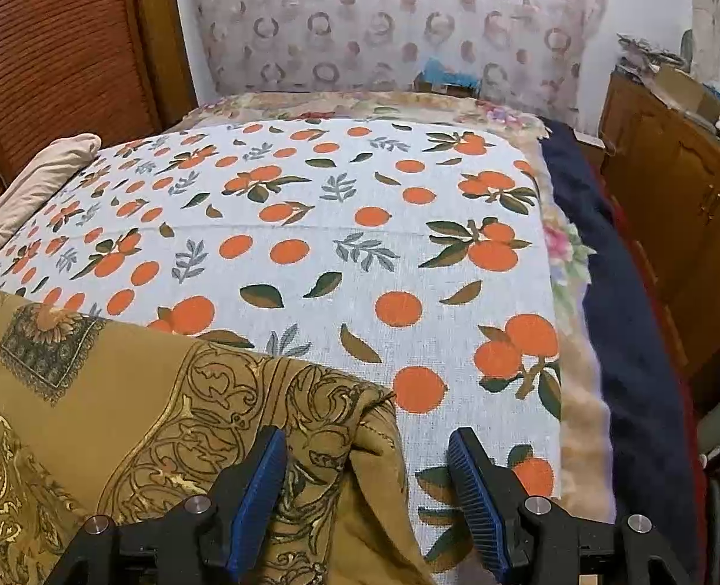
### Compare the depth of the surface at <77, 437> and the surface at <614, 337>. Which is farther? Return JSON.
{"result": "surface at <614, 337>"}

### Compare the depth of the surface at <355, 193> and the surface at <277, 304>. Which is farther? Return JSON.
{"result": "surface at <355, 193>"}

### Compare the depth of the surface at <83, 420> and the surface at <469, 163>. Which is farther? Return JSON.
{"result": "surface at <469, 163>"}

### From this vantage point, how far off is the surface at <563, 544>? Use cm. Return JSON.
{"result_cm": 5.4}

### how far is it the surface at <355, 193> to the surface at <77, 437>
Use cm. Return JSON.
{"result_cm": 20.1}

